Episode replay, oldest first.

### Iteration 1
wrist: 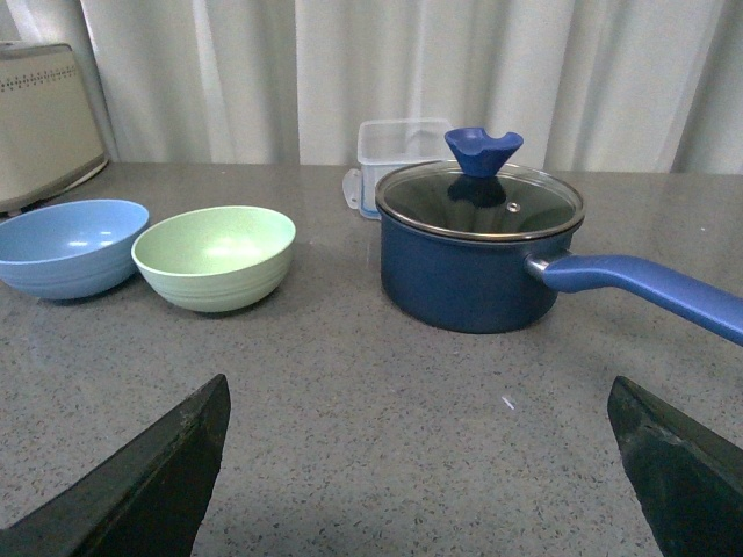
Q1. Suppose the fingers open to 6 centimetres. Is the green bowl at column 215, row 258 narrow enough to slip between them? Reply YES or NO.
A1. NO

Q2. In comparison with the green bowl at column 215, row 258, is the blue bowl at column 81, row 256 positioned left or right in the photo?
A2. left


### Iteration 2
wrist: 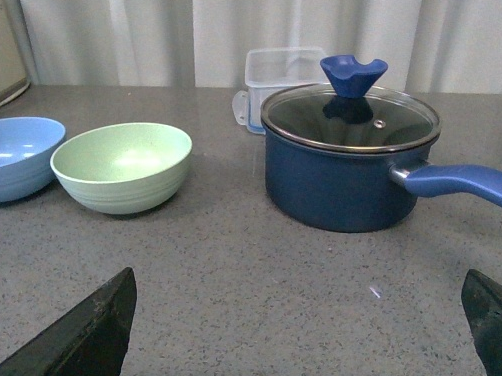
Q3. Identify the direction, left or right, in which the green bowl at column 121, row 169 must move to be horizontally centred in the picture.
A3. right

